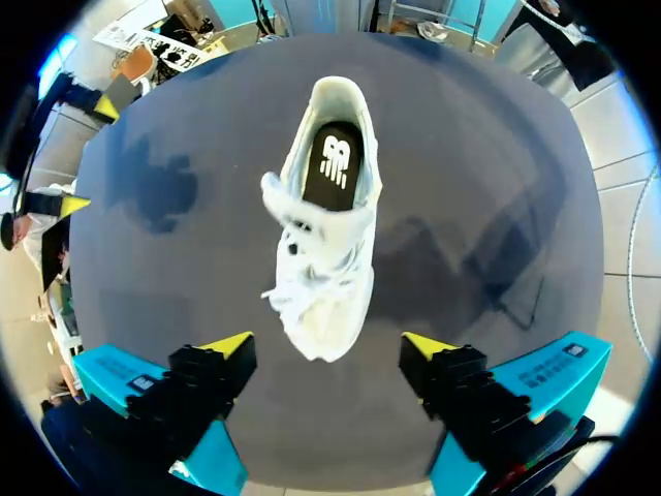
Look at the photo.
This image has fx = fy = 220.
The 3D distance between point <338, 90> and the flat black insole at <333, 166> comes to 9 centimetres.
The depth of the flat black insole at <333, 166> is 22 centimetres.
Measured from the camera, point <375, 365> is 26 centimetres away.
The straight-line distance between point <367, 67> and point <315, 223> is 34 centimetres.
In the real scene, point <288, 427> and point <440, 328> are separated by 28 centimetres, point to point.
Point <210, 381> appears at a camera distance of 6 centimetres.
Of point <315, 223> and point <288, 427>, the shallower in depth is point <315, 223>.
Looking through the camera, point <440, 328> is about 25 centimetres away.
